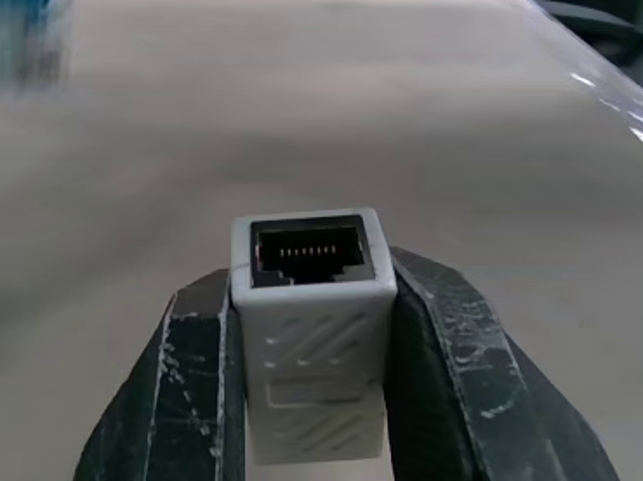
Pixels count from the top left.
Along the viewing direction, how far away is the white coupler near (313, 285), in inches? 3.3
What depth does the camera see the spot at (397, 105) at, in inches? 8.9
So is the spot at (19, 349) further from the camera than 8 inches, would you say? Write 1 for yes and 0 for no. 0
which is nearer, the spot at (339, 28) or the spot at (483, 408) spot at (483, 408)
